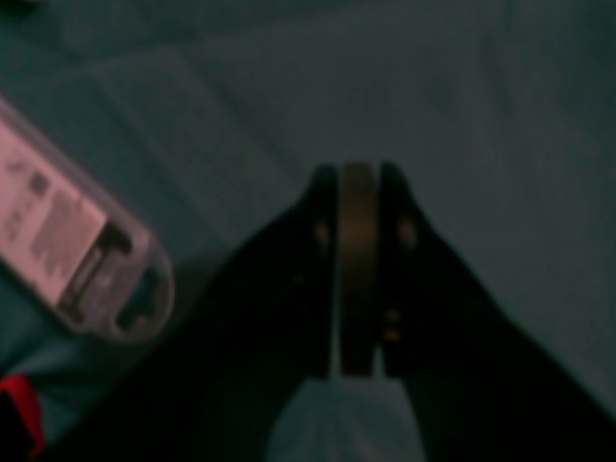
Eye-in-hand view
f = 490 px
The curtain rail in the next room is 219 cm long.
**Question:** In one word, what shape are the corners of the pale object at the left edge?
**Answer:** Rounded

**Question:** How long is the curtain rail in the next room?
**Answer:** The curtain rail is 219 cm long.

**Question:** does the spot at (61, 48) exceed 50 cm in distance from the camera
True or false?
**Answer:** False.

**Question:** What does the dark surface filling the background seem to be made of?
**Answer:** Fabric or cloth

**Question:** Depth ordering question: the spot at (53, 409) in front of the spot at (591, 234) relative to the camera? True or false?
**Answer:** False.

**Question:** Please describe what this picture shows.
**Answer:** A dim, blurry view of a black gripper over a dark teal surface, with a pale pinkish object at the left and part of a red and black item at the lower left.

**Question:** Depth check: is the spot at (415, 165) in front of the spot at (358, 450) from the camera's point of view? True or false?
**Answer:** True.

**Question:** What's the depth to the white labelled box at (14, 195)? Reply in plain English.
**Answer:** I'd say 19.6 cm.

